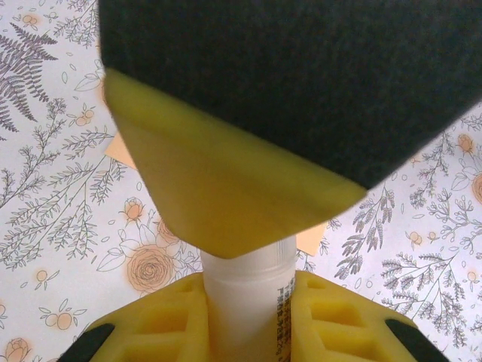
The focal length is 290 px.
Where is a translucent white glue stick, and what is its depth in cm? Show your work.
Position in the image: (250, 286)
Edge pixels: (208, 299), (289, 299)
Size in pixels = 289 - 208 = 81 px
Physical size ~ 2.1 cm
Distance = focal length * physical size / size in pixels = 290 * 2.1 / 81 = 7.5 cm
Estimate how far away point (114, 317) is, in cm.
6.7
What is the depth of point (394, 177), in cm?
30.7
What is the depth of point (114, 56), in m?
0.04
